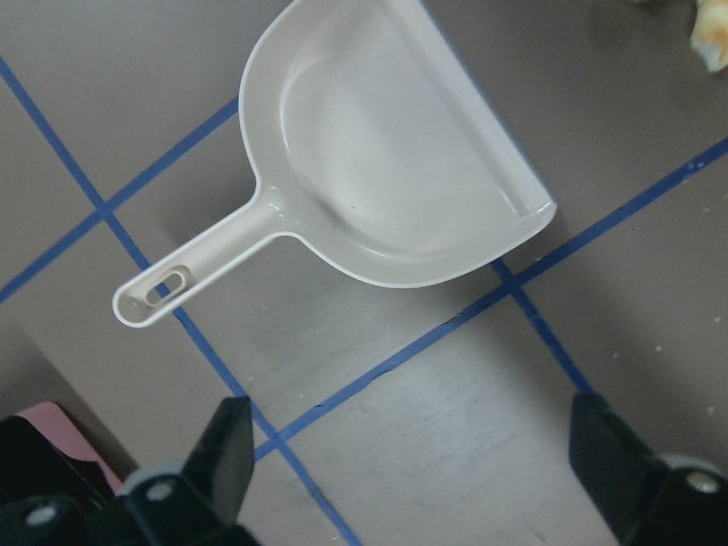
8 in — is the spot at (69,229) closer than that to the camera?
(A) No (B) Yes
A
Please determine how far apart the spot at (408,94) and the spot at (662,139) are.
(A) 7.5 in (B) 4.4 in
A
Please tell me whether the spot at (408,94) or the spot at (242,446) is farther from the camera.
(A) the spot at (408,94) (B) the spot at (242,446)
A
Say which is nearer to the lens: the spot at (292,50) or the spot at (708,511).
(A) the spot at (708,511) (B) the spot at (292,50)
A
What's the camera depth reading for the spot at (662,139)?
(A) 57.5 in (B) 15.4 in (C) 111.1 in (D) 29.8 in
B
